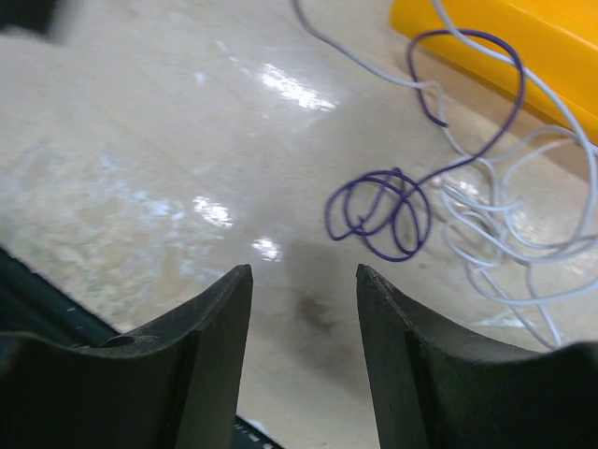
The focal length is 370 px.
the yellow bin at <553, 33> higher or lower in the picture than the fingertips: Higher.
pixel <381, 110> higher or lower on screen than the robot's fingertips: Higher.
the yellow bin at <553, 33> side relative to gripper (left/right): Right.
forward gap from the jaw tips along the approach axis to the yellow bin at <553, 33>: 5.0 cm.
